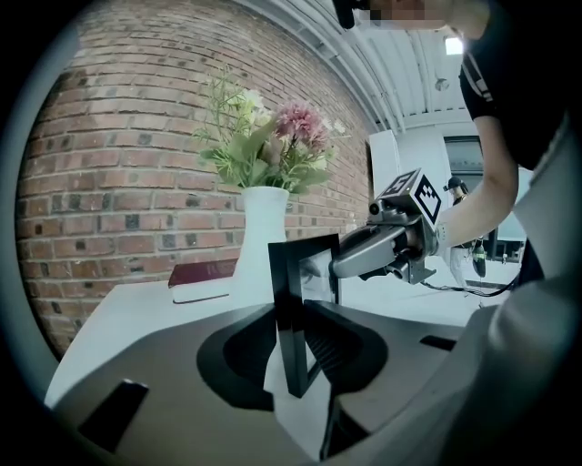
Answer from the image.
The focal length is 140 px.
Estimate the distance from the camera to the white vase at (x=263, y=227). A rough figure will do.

15 centimetres

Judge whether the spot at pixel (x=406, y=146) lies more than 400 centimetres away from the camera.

nope

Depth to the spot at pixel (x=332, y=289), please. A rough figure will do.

15 centimetres

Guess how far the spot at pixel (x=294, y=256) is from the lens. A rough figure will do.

10 centimetres

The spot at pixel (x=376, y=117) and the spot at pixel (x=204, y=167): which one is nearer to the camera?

the spot at pixel (x=204, y=167)

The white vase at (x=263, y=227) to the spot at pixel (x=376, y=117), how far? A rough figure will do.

276 centimetres

